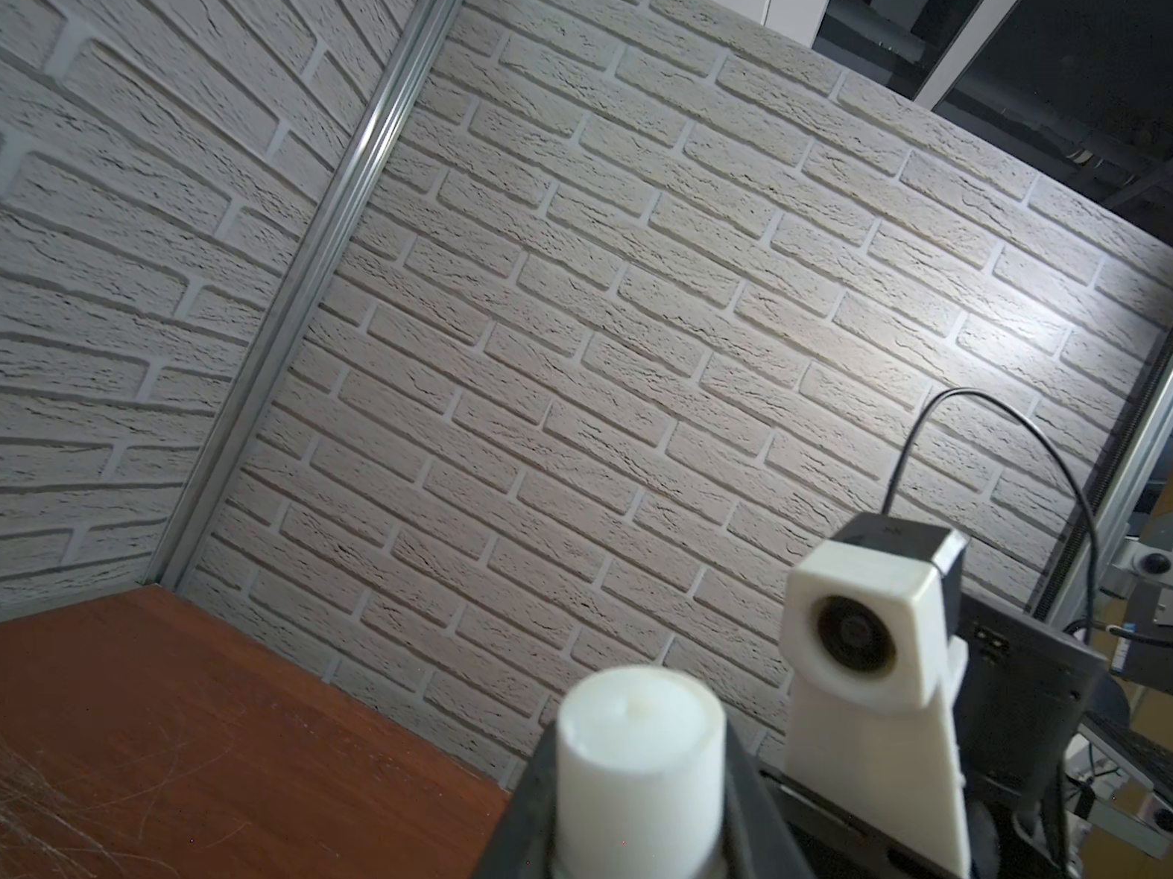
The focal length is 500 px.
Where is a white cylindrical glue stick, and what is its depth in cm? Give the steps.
Pixel: (639, 716)
Endpoints: (556, 774), (723, 774)
Size in the image = 723 - 556 = 167 px
Real size ≈ 2.3 cm
Distance = focal length × real size / size in the image = 500 × 2.3 / 167 = 6.9 cm
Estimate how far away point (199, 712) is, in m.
0.49
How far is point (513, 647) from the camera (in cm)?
65.6
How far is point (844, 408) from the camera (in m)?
0.64
